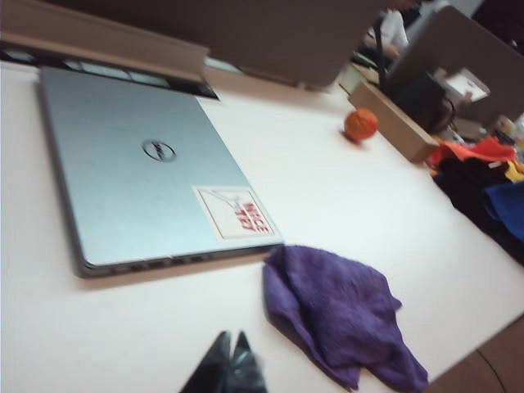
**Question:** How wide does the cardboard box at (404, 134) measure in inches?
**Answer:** Somewhere near 3 in.

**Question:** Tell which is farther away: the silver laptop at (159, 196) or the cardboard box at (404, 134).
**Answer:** I think the cardboard box.

